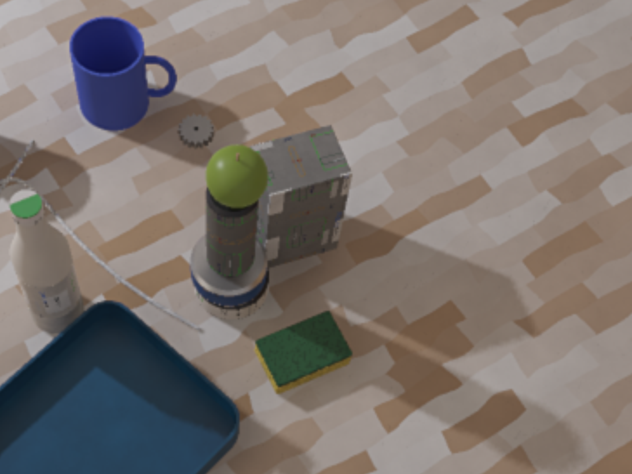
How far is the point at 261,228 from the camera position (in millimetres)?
1230

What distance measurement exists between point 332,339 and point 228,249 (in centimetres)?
16.7

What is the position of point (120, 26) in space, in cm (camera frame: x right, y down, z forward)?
(-23.0, -24.6, 131.6)

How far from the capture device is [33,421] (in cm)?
116.6

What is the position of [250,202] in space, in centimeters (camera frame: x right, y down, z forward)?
(-6.3, -3.3, 105.9)

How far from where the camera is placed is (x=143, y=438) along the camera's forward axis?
3.828 ft

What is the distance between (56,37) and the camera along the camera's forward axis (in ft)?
4.66

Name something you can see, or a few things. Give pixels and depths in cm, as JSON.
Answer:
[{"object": "bottle", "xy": [44, 266], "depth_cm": 109.4}, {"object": "sponge", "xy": [302, 351], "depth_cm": 120.5}]

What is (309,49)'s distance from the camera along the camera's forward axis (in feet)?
4.74

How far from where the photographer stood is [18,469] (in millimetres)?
1138

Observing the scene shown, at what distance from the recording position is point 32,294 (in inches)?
44.88

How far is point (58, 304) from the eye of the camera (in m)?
1.16
